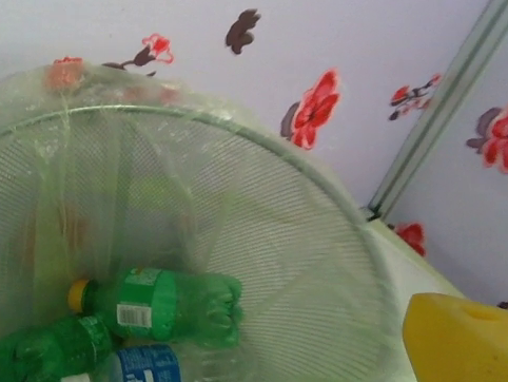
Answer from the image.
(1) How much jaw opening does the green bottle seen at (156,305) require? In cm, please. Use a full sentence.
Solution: A grasp on the green bottle seen at (156,305) requires a jaw opening of about 5.7 cm.
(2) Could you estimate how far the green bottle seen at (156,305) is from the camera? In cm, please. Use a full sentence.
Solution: In this image, the depth of the green bottle seen at (156,305) is roughly 34.2 cm.
